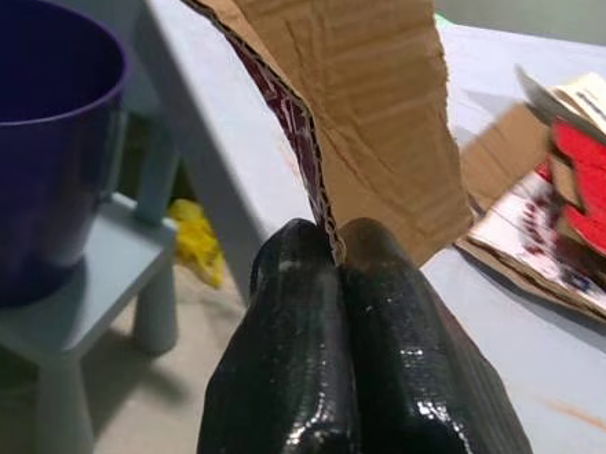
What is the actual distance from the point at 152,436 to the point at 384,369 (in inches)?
36.25

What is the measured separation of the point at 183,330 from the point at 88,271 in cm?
31.4

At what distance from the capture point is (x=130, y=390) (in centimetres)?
92.7

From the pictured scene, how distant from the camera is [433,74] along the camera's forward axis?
0.14 meters

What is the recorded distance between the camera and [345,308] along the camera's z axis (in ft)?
0.24

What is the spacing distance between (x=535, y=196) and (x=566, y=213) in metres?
0.04

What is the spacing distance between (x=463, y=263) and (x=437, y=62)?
0.424ft

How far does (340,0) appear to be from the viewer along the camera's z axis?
0.13 metres

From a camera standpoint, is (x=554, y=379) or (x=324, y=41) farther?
(x=554, y=379)

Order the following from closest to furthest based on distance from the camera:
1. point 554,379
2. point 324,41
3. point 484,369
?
1. point 484,369
2. point 324,41
3. point 554,379

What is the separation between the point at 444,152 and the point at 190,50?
21.9 centimetres

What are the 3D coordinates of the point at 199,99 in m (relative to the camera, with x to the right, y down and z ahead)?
(-0.055, -0.068, 0.291)

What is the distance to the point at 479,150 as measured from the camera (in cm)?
29.6

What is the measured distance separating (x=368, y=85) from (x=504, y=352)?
0.442 feet

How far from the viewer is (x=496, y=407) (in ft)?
0.20

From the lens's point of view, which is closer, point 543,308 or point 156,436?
point 543,308

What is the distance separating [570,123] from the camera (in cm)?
34.7

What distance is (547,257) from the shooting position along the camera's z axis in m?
0.26

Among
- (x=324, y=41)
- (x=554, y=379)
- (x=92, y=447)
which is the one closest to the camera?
(x=324, y=41)

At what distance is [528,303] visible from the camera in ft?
0.81

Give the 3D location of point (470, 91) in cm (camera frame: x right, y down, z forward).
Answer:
(12.0, -9.8, 39.9)

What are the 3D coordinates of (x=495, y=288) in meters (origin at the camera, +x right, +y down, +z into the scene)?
(0.084, 0.027, 0.247)

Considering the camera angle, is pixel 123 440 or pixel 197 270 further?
pixel 197 270
